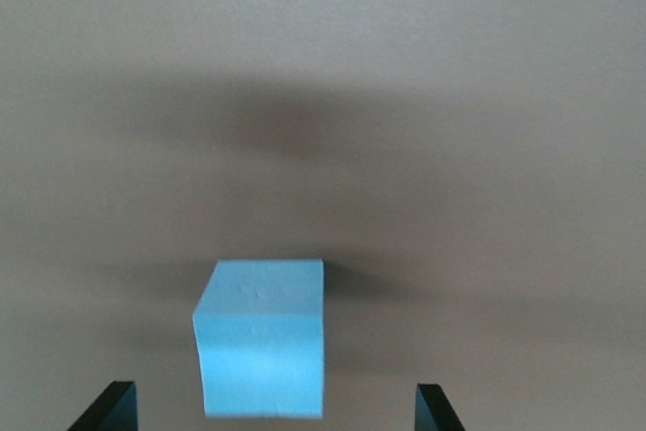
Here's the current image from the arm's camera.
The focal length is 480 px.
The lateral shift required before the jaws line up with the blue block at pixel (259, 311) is 0.5 inches to the left.
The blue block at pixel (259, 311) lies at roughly 9.0 inches from the camera.
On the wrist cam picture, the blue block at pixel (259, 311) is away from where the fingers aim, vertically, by 0.4 inches up.
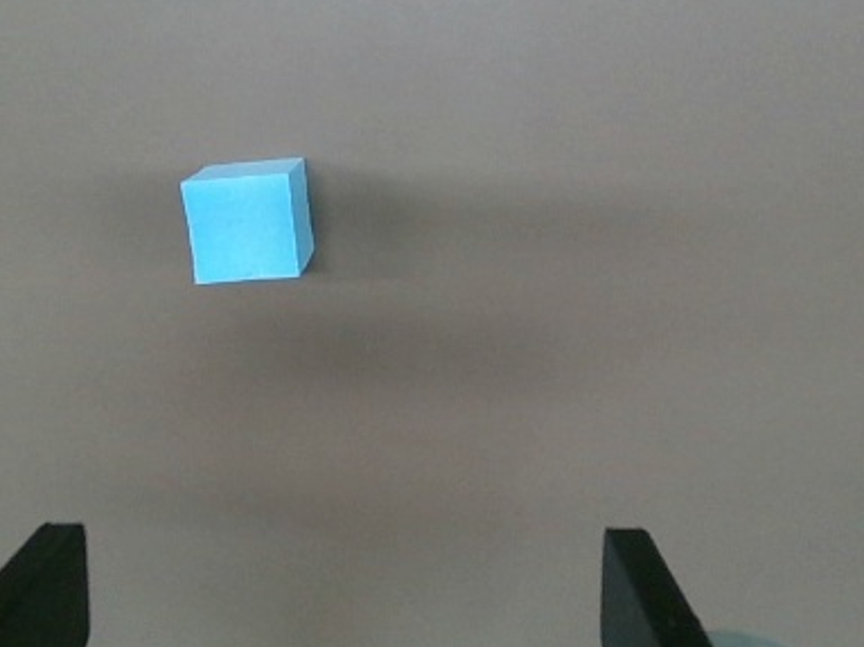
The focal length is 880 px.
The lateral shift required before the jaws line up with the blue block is 3.0 inches to the left.
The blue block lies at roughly 19.0 inches from the camera.
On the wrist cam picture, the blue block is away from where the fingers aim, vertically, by 1.3 inches up.
